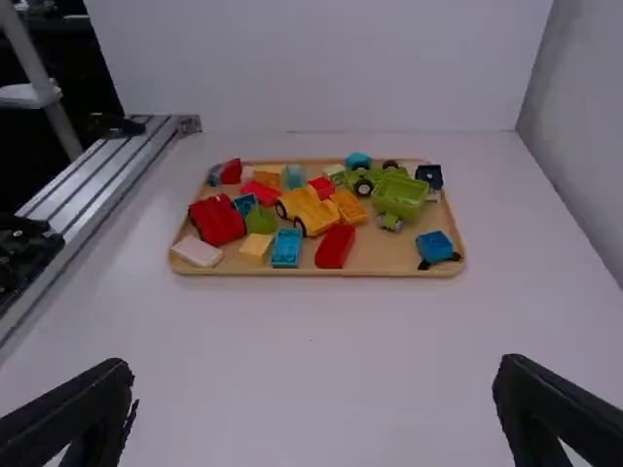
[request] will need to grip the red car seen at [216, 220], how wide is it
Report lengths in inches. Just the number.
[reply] 2.4
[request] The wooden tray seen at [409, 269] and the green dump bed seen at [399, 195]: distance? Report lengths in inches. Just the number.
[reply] 4.5
